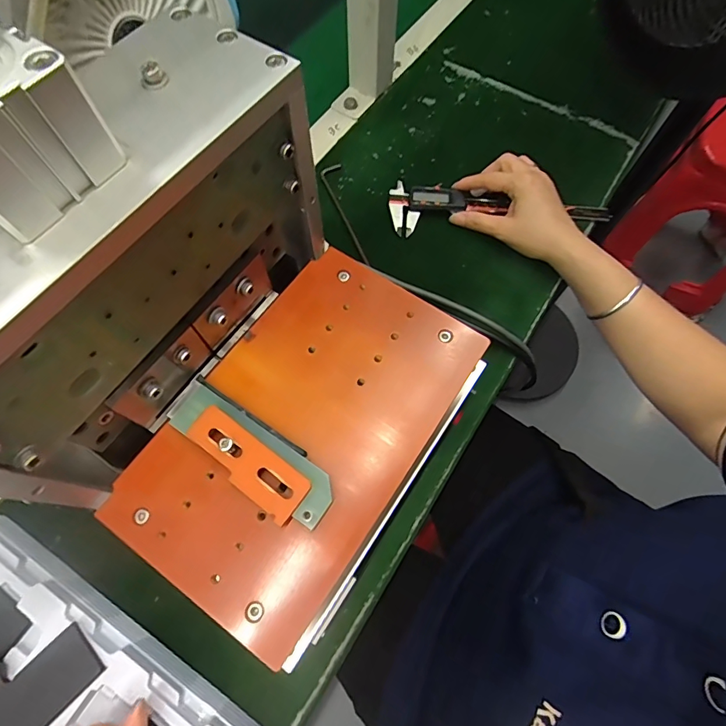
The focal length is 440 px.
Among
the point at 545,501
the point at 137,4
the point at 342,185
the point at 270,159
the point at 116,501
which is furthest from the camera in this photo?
the point at 342,185

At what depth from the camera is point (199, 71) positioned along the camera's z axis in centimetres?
20.1

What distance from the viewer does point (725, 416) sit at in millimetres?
364

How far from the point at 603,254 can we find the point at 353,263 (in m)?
0.25

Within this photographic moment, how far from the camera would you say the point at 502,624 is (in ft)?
0.91

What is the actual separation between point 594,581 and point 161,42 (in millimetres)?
351

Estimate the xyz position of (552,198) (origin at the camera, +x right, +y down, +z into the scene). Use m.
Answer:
(0.182, -0.159, 0.421)

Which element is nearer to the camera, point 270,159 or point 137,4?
point 270,159

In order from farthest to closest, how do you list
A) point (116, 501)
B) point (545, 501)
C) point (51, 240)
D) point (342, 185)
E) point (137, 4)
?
1. point (342, 185)
2. point (545, 501)
3. point (137, 4)
4. point (116, 501)
5. point (51, 240)

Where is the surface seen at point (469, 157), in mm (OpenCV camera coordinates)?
(127, -245, 520)

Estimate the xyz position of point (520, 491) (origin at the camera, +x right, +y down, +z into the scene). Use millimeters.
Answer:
(174, 142, 481)

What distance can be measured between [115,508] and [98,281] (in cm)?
14.4

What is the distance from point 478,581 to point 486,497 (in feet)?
0.69

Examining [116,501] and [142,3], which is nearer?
[116,501]

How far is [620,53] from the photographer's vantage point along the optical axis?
1.720 feet

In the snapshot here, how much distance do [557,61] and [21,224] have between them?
2.425ft

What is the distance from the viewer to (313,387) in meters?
0.28

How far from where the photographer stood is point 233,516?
25.4 centimetres

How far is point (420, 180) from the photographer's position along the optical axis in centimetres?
50.3

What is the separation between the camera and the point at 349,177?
49.5 centimetres

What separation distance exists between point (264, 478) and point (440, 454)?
0.18 metres

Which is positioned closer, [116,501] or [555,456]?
[116,501]

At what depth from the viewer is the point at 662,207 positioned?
3.174ft
